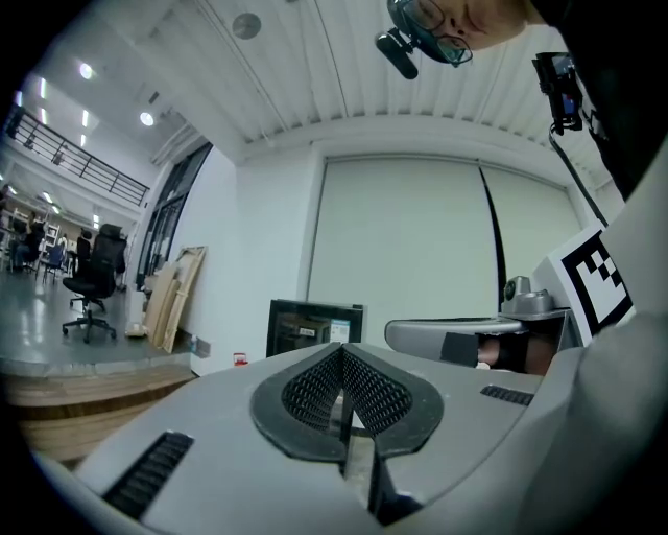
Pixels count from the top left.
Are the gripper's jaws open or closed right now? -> The gripper's jaws look closed at the tips, meeting at the far end.
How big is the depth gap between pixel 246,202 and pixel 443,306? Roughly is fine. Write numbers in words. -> Forty-seven centimetres.
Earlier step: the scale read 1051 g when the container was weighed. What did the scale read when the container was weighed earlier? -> The scale read 1051 g.
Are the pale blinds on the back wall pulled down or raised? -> The pale blinds are pulled down.
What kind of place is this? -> A bright indoor workspace with white walls
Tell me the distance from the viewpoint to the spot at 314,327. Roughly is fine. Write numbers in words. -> Fifty-seven centimetres.
